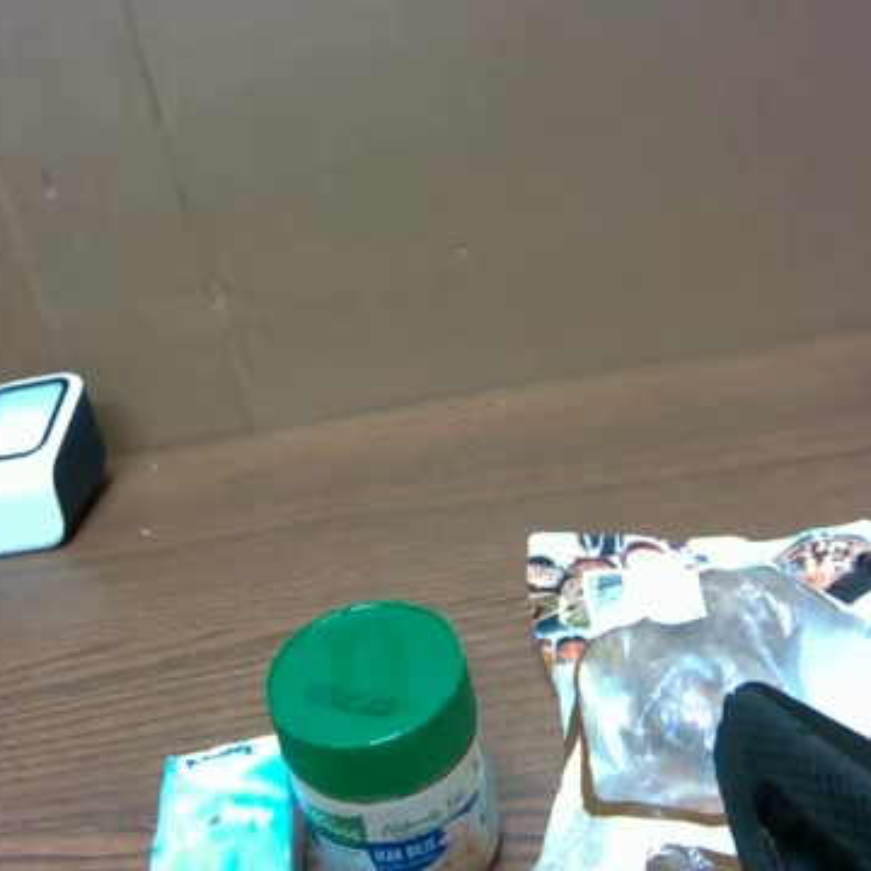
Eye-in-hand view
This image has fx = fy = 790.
* **end effector to the green-lidded jar at x=368, y=690 axial:** 11.4 cm.
